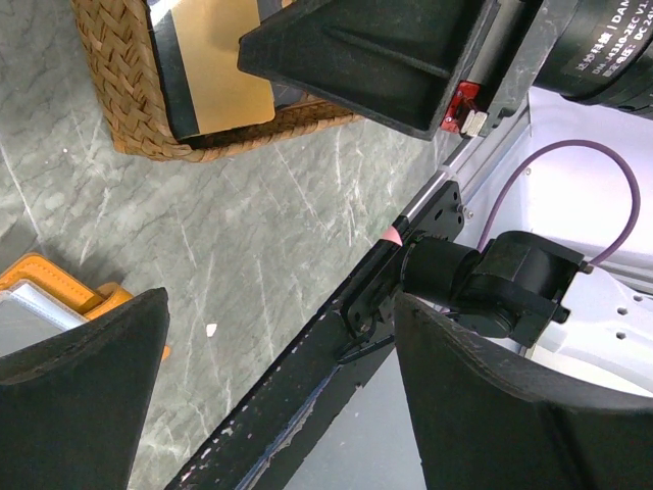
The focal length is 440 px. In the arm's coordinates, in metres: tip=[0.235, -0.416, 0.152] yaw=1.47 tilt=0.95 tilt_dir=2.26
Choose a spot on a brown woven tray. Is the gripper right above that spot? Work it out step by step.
Brown woven tray: pixel (110, 19)
Spot straight below the gripper: (116, 231)
Offset right in the image ≈ -0.011 m
Offset up in the image ≈ 0.098 m
Image right, in the arm's axes = (cos(yaw), sin(yaw)) = (cos(1.47), sin(1.47)) = (0.101, 0.995)
Image up, in the arm's axes = (-sin(yaw), cos(yaw)) = (-0.995, 0.101)
Move = offset right × image right + offset up × image up = -0.011 × (0.101, 0.995) + 0.098 × (-0.995, 0.101) = (-0.099, -0.001) m
New position = tip + move = (0.235, -0.416) + (-0.099, -0.001) = (0.136, -0.417) m
Distance to move = √((-0.099)² + (-0.001)²) = 0.099 m
Lined up (within 0.02 m)? 0.099 ≥ 0.02, so no
